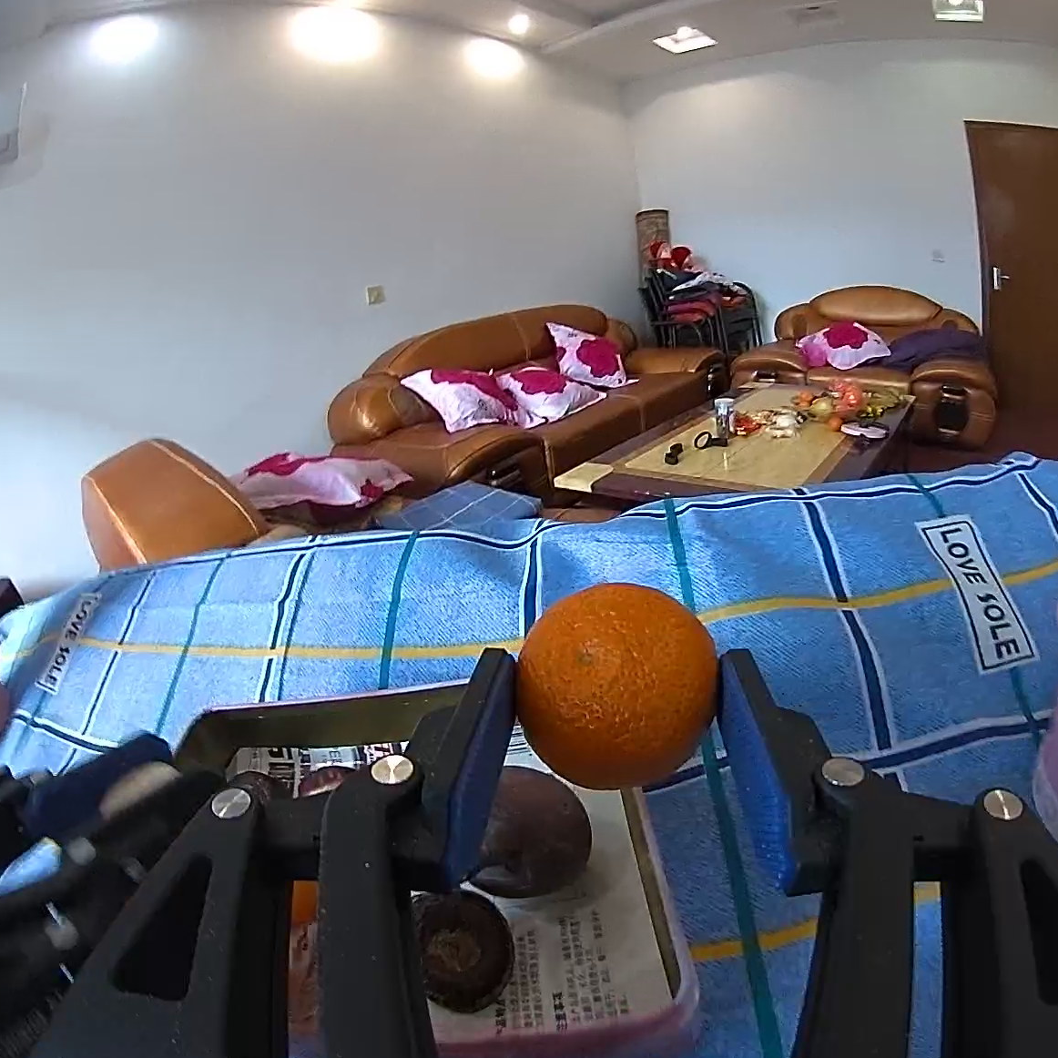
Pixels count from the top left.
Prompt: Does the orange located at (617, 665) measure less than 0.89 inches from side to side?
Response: no

